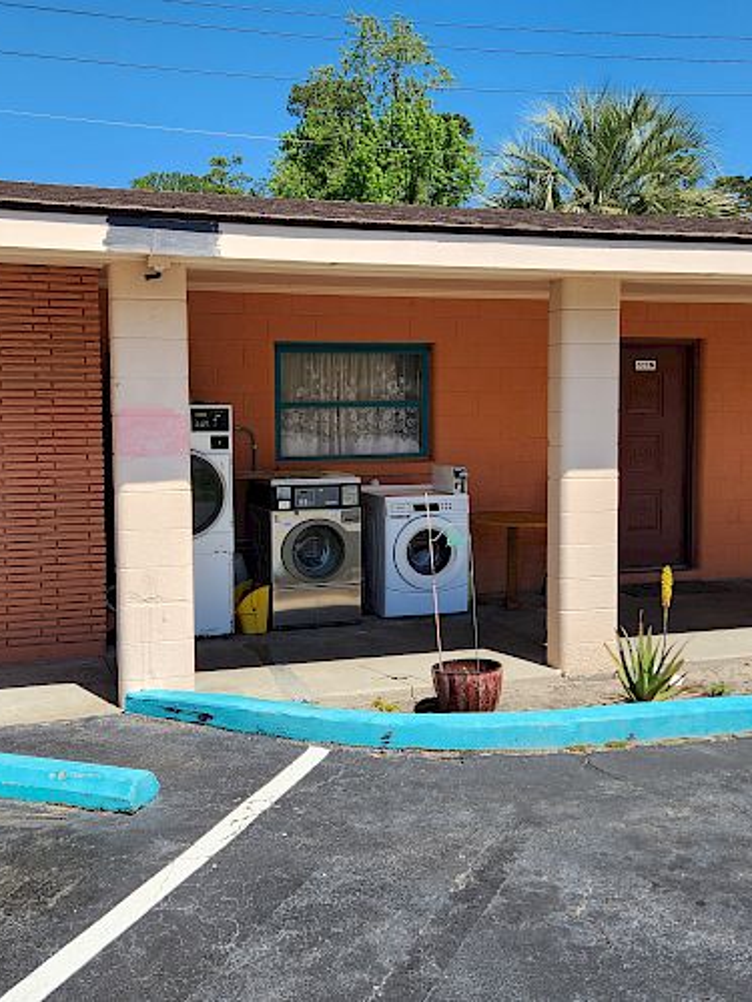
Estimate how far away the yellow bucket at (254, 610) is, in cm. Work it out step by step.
Endpoints: (255, 586), (255, 635)
True size ≈ 39.1 cm
Size in the image = 635 − 586 = 49 px
Focal length ≈ 1100 px
Depth = focal length × true size / size in the image = 1100 × 39.1 / 49 = 877.8 cm
